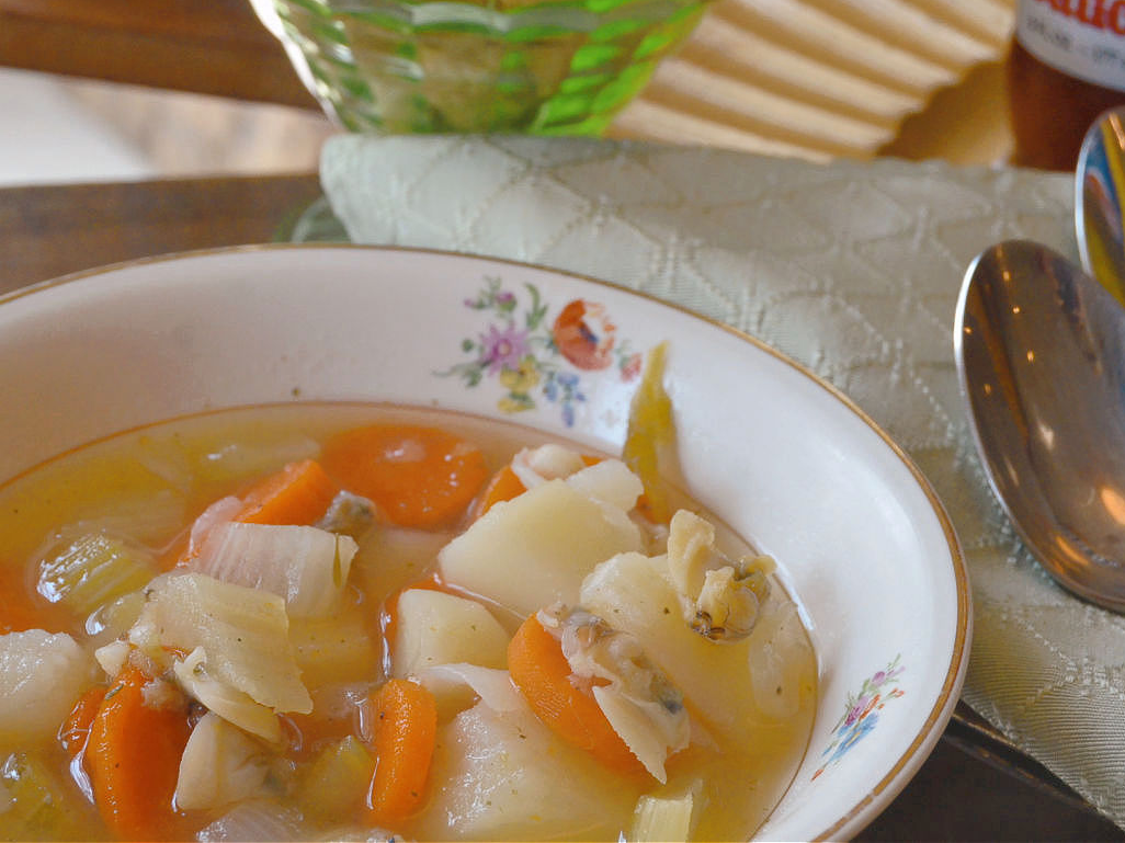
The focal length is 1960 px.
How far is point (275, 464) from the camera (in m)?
0.318
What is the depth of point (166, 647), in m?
0.267
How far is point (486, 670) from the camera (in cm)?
27.7
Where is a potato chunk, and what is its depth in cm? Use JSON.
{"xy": [699, 659], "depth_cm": 27.8}
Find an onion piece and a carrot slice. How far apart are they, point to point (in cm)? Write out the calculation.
Onion piece: pixel (281, 562), depth ≈ 28.7 cm
Carrot slice: pixel (408, 470), depth ≈ 31.9 cm
Gap across the image ≈ 1.9 cm
Depth gap = 31.9 - 28.7 = 3.2 cm
Straight-line distance = √(gap across the image² + depth gap²) = √(1.9² + 3.2²) = 3.7 cm
